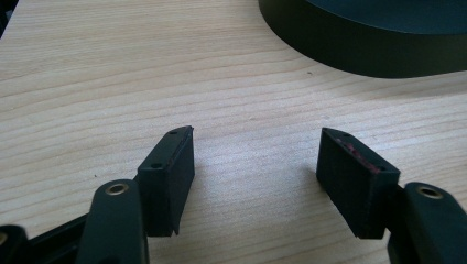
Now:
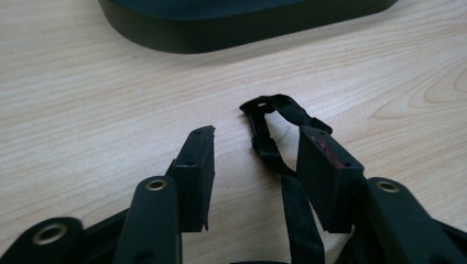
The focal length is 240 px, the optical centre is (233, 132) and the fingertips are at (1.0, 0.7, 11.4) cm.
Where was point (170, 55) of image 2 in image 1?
[353, 76]
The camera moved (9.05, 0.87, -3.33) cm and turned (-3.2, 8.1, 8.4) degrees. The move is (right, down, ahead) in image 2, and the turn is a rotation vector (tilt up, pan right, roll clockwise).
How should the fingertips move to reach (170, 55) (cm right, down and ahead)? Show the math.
In image 1: (353, 76)
Lens distortion: small
With the camera's turn undone = (353, 76) rotated by (3.2, -8.1, -8.4) degrees = (305, 51)
Parallax in x = 305 - 170 = 135 px
Pixels from centre = 305 - 233 = 72 px
Depth = (focal length * move right - pixels from centre * move ahead) / parallax = (240 * 9.05 - 72 * (-3.33)) / 135 = (2172 - (-239.76)) / 135 = 2411.76 / 135 = 17.9 cm
Right of the camera = (x - centre x) * depth / focal length = (170 - 233) * 17.9 / 240 = -4.7 cm
Down from the camera = (y - centre y) * depth / focal length = (55 - 132) * 17.9 / 240 = -5.7 cm
Offset = (right, down, depth) - fingertips = (-4.7, -5.7, 17.9) - (1.0, 0.7, 11.4) = (-5.7, -6.4, 6.5) cm
Between the fingers? no
